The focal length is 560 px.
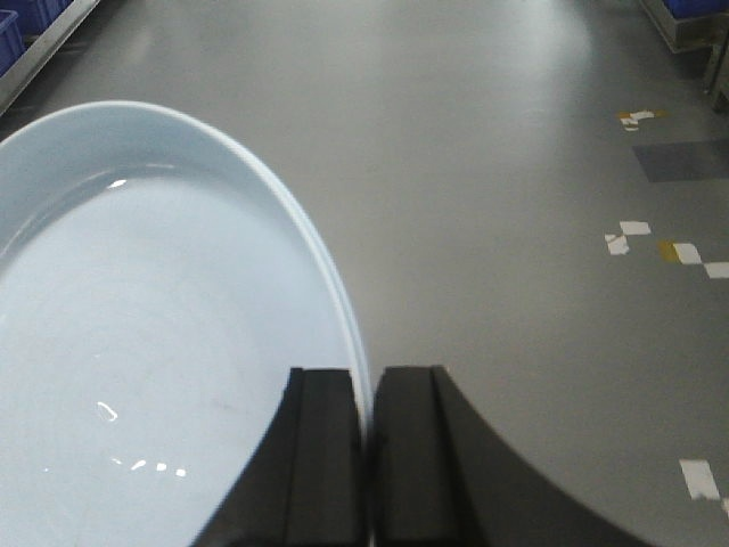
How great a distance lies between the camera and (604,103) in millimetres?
1899

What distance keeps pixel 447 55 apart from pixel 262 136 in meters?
0.884

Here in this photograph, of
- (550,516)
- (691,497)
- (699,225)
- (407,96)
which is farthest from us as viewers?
(407,96)

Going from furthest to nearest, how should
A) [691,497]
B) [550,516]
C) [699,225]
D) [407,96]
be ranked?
[407,96]
[699,225]
[691,497]
[550,516]

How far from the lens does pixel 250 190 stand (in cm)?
14.7

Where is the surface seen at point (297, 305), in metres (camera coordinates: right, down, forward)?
(-0.017, 0.013, 0.145)

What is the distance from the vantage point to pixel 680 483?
96.4cm

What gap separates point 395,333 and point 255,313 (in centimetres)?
100.5

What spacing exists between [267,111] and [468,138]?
121.1 centimetres

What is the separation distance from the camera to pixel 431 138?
205.2 centimetres

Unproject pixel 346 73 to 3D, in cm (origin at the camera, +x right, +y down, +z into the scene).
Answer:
(-9.8, -104.1, 323.0)

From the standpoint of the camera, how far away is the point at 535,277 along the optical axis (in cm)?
136.2

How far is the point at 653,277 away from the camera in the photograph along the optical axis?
1.280 meters

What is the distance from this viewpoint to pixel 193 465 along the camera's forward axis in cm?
15.5

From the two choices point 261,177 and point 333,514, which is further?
point 261,177

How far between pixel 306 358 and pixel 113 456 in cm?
6.8

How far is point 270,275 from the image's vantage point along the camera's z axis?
0.492 ft

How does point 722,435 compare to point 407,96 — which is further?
point 407,96

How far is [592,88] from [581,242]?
86.5 cm

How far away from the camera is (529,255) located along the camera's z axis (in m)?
1.425

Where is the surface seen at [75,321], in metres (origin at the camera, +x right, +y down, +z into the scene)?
(-0.085, 0.020, 0.168)

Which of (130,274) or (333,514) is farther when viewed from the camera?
(130,274)

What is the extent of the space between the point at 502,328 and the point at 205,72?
2.767 meters
